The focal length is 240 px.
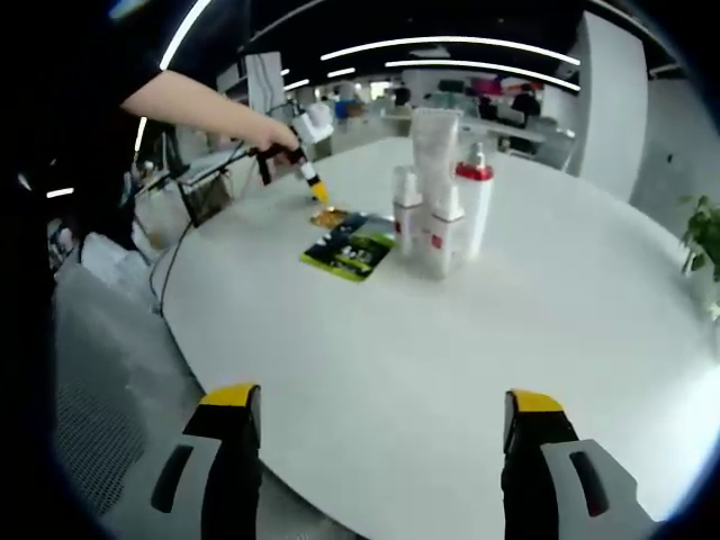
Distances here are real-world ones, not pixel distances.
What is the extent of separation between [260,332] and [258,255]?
0.160 metres

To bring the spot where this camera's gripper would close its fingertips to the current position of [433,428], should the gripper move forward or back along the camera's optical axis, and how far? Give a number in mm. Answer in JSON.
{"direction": "forward", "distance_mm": 30}

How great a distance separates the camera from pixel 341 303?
0.867ft

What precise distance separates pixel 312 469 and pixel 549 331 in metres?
0.266

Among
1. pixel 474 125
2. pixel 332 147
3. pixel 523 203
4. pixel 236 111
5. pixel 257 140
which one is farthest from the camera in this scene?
pixel 332 147

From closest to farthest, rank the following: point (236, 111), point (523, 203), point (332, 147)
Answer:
1. point (236, 111)
2. point (523, 203)
3. point (332, 147)

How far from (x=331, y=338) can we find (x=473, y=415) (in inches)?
5.97

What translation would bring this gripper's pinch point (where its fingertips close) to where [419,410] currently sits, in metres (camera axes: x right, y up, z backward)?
(0.026, -0.049, -0.043)

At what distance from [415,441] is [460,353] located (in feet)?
0.300

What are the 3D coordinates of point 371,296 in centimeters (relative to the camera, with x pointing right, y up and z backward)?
(-0.1, -1.7, -26.7)

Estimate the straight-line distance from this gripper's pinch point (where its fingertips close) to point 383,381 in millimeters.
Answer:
72

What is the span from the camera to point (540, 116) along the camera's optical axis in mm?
2235

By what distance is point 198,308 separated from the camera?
0.896 feet

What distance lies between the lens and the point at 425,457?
14.0 cm

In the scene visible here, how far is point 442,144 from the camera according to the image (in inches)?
8.54

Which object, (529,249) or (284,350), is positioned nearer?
(284,350)

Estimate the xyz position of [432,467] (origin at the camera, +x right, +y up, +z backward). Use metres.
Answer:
(0.044, -0.139, -0.133)

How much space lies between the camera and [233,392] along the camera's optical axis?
8.5 centimetres

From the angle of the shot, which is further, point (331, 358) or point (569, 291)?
point (569, 291)

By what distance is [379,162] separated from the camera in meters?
0.679

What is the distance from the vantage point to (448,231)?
0.759 ft

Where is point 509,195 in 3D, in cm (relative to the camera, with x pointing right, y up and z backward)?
(31.5, 20.0, -46.2)

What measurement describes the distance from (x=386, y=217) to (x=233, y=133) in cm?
31.8

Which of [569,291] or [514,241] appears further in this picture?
[514,241]

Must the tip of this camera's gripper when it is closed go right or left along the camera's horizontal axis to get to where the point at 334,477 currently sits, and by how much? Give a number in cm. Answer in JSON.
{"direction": "left", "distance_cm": 4.0}

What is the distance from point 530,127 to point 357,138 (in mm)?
2445

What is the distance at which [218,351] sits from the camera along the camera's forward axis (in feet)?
0.725
